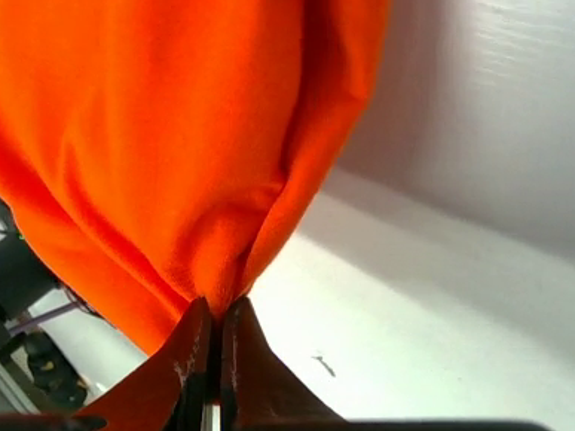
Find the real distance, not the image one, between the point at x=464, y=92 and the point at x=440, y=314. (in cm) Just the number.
7.4
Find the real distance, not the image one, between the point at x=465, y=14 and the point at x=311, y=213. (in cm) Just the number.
8.7
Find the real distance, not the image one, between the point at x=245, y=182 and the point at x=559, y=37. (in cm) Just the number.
6.7
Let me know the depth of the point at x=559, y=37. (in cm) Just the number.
10.3
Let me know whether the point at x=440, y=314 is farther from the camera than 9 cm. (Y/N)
Y
